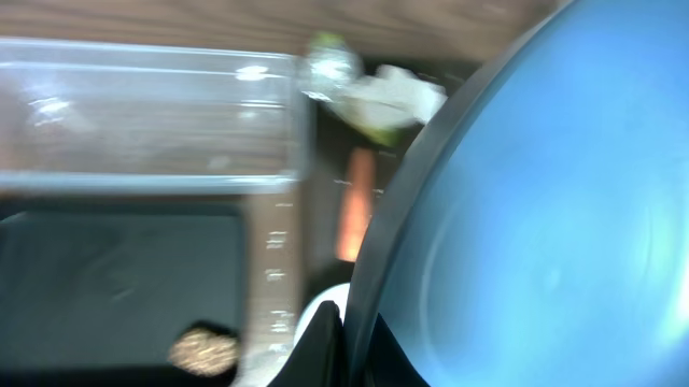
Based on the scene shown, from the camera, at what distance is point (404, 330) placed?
11.5 centimetres

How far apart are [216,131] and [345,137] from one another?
0.155m

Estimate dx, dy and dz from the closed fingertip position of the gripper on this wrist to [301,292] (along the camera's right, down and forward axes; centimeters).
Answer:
(-5.0, 7.8, 30.1)

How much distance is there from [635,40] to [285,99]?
0.367 metres

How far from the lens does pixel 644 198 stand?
0.135 meters

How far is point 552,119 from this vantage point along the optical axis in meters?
0.112

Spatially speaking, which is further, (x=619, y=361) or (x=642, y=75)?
(x=619, y=361)

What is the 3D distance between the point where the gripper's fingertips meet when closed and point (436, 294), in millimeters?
38

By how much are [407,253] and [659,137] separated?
0.342 ft

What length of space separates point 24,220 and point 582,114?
1.622 ft

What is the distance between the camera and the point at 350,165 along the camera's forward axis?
1.423ft

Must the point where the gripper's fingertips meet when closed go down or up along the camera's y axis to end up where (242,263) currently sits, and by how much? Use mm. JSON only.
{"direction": "down", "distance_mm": 45}

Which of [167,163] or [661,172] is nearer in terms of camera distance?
[661,172]

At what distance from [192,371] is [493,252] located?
1.174 feet

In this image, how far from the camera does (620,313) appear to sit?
0.148 metres

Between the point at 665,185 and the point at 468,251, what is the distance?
8.6 centimetres

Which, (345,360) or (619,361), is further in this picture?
(619,361)

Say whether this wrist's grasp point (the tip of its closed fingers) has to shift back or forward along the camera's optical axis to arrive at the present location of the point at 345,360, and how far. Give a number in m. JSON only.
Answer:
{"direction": "back", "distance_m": 0.023}

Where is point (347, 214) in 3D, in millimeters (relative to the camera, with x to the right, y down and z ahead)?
(0, 23, 399)

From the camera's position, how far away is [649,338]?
0.153 meters

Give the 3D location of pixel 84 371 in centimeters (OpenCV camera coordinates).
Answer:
(-26.5, 17.9, 34.9)

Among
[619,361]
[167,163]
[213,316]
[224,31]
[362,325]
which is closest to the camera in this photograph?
[362,325]

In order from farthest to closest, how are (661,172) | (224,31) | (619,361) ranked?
(224,31) → (619,361) → (661,172)

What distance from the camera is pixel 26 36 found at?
41.3 centimetres

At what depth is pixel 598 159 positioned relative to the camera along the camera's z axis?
0.406 ft

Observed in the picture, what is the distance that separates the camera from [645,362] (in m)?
0.149

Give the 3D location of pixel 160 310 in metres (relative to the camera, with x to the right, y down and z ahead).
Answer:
(-0.198, 0.124, 0.369)
